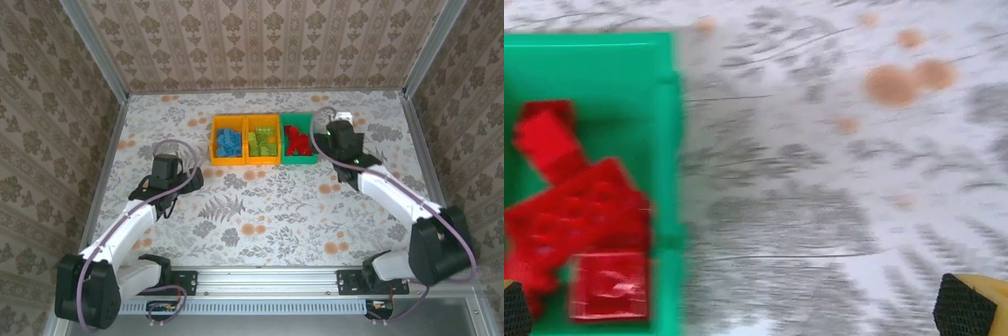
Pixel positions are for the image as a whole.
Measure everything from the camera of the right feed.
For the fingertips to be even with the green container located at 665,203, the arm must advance 9.5cm.
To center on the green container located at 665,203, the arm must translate left.
